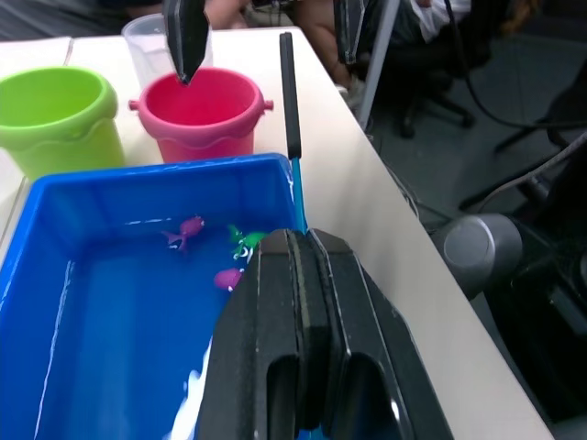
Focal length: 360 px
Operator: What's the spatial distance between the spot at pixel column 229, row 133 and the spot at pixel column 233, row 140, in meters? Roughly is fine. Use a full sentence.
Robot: Measured in 3D, the distance from the spot at pixel column 229, row 133 to the spot at pixel column 233, row 140 is 0.01 m.
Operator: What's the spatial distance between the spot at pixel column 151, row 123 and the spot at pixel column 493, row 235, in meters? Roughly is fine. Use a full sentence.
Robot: Measured in 3D, the distance from the spot at pixel column 151, row 123 to the spot at pixel column 493, row 235 is 0.40 m.
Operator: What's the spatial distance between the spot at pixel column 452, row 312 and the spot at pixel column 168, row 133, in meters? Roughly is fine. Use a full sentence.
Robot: Measured in 3D, the distance from the spot at pixel column 452, row 312 to the spot at pixel column 168, row 133 is 0.28 m.
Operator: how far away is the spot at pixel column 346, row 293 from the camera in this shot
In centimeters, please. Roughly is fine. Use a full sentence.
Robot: Looking through the camera, the spot at pixel column 346, row 293 is about 6 cm away.
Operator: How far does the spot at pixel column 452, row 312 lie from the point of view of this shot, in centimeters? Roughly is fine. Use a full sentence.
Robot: The camera sees the spot at pixel column 452, row 312 at a depth of 29 cm.
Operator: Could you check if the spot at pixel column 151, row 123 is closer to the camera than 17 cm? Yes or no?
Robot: No.
